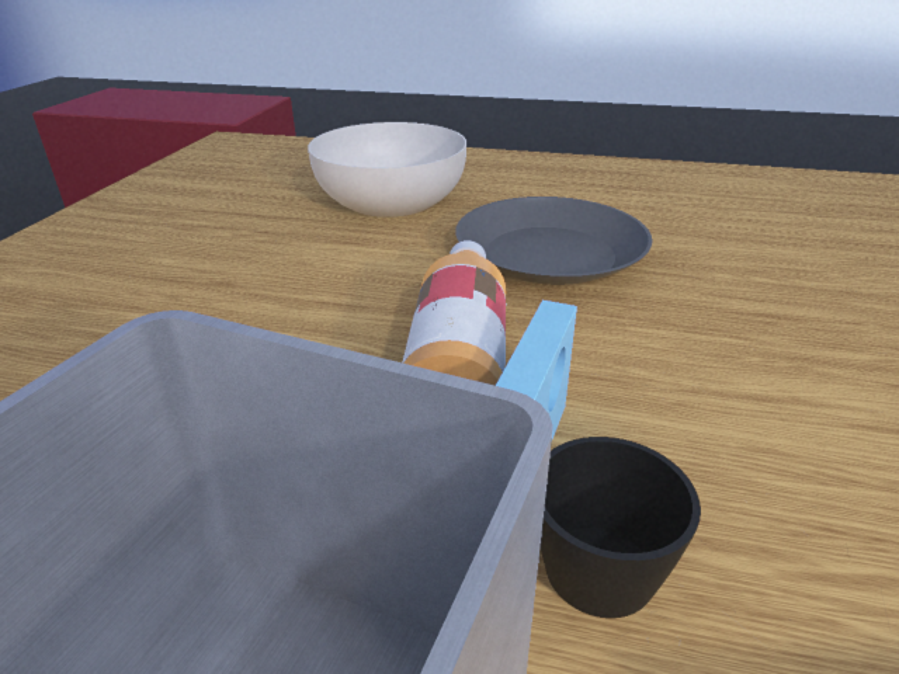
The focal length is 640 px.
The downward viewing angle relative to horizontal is 33°.
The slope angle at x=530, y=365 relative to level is 0°.
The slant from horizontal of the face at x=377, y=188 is 78°.
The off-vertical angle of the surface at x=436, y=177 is 8°.
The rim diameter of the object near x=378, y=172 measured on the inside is 16.5 centimeters.
